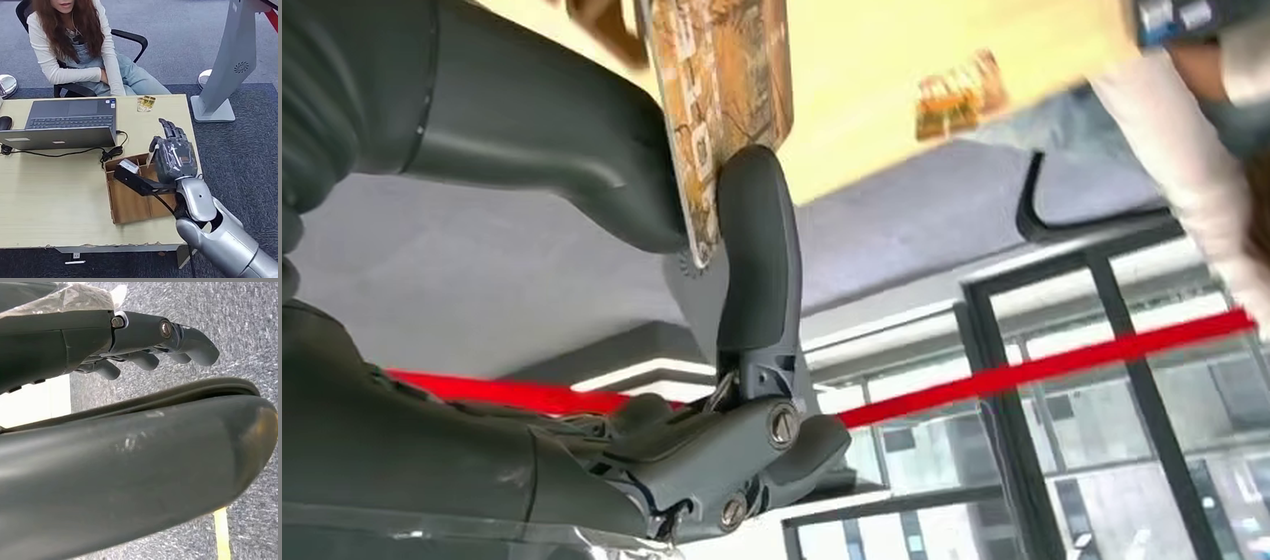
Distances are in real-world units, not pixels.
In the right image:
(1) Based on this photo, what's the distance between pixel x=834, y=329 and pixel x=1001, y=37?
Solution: 339.3 centimeters
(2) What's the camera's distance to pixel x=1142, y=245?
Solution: 336.3 centimeters
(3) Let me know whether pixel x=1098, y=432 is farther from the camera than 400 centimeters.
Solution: No
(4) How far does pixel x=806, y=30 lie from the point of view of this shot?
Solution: 41.3 centimeters
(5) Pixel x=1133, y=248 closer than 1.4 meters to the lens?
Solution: No
